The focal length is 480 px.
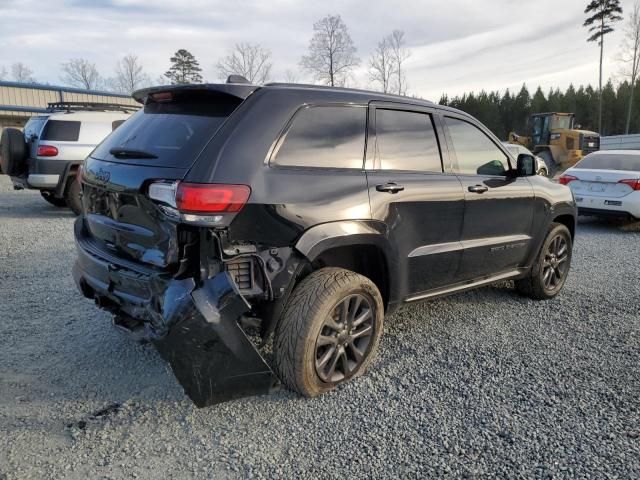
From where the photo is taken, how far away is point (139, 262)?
106 inches

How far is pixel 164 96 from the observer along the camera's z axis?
305 centimetres

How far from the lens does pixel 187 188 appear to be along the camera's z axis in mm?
2400

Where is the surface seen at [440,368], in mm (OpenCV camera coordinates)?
(838, 894, 3334)

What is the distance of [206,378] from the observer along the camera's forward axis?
8.01 feet

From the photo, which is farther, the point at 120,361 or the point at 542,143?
the point at 542,143

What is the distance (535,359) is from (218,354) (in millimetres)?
2360

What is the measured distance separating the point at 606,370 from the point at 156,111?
352 cm

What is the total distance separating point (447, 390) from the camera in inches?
119

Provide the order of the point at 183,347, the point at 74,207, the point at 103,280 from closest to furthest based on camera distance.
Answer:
the point at 183,347 → the point at 103,280 → the point at 74,207

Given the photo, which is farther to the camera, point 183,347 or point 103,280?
point 103,280

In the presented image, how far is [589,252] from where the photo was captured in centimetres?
734

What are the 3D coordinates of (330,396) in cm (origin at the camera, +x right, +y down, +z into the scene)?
(6, 96, 296)

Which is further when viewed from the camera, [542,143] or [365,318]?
[542,143]

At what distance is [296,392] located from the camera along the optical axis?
286 cm

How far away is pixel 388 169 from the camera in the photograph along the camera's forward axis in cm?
325

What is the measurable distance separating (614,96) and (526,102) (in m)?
9.66

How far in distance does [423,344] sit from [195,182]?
223 cm

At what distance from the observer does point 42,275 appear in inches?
211

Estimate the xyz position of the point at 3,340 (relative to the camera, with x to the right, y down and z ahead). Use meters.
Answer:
(-2.41, 0.77, 3.66)

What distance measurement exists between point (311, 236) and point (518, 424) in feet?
5.10

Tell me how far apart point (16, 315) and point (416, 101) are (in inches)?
150

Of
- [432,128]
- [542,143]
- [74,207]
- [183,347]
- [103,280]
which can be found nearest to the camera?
[183,347]
